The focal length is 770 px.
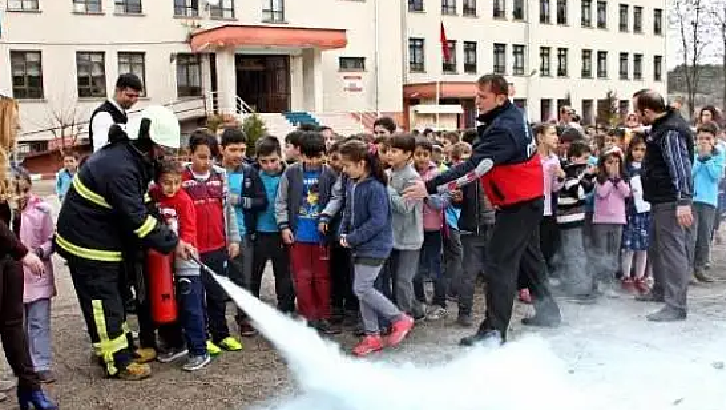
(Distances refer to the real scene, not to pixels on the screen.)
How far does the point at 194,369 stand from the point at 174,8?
31.3m

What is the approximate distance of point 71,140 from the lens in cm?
3067

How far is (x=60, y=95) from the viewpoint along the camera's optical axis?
32292mm

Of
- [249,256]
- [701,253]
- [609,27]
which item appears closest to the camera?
[249,256]

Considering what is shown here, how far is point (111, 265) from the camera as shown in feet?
17.4

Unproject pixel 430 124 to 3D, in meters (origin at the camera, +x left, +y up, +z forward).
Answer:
(-3.44, 4.13, 39.47)

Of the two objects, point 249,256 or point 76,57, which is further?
point 76,57

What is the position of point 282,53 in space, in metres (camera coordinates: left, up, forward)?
(3.86, 7.23, 36.68)

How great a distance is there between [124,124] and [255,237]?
1.91 meters

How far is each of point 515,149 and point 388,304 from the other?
1561 millimetres

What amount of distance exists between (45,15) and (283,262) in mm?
28940

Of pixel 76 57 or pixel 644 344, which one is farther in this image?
pixel 76 57

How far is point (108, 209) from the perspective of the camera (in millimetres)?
5225

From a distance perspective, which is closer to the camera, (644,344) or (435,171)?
(644,344)

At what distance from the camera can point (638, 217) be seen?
835 cm

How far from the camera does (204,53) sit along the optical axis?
3490 centimetres

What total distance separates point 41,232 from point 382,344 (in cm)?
281

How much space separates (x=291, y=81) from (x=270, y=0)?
4020mm

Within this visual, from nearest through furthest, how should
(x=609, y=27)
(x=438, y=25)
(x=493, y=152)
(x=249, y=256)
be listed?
(x=493, y=152) → (x=249, y=256) → (x=438, y=25) → (x=609, y=27)

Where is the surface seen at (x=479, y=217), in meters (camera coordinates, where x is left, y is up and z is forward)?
(-1.11, -0.12, 7.33)

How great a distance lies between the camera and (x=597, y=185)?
8.08 m

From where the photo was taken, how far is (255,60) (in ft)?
121

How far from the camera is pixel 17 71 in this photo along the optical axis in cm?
3151
